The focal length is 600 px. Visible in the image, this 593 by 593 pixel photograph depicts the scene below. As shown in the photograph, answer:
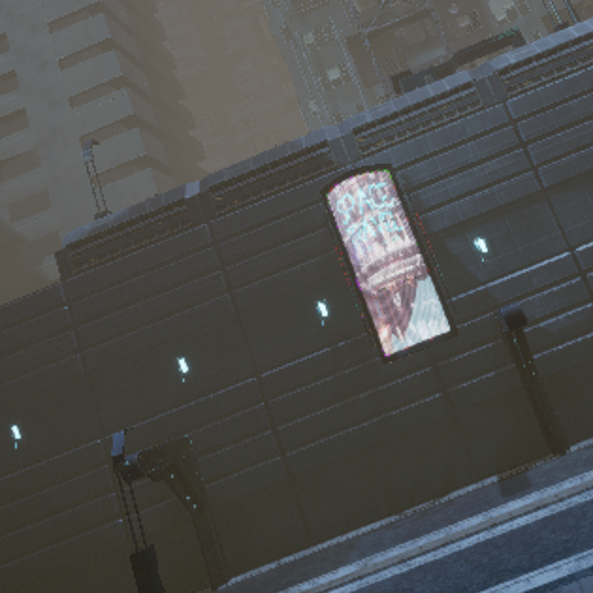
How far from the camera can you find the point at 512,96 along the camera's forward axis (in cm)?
2114

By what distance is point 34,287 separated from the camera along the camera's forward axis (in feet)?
137

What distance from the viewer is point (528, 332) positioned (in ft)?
65.6

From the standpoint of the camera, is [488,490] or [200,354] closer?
[488,490]

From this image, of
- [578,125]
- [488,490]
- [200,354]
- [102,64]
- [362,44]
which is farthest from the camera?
[102,64]

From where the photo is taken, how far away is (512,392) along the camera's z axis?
66.4 feet

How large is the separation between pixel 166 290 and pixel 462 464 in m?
12.4

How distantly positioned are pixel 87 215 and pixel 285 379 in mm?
24313

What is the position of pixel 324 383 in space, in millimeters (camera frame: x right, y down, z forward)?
(1132, 2907, 21811)

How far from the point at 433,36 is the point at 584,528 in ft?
98.5

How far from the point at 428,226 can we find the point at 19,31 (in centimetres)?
3639

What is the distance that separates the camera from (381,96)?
36.6 meters

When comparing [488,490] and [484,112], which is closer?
[488,490]

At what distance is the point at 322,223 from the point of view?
72.9 feet

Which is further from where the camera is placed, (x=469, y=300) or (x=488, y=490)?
(x=469, y=300)

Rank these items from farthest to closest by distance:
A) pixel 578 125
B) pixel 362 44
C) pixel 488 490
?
1. pixel 362 44
2. pixel 578 125
3. pixel 488 490

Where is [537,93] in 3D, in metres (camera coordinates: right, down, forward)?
(8.85, -7.48, 20.31)

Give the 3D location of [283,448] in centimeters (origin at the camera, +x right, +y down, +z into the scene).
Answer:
(-27, 511, 2209)

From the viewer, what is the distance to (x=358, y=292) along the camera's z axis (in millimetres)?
21254

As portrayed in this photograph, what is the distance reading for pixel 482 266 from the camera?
2074cm

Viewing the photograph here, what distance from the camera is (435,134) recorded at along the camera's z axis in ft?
69.7

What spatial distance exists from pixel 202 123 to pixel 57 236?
3731cm

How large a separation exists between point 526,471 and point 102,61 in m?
37.3
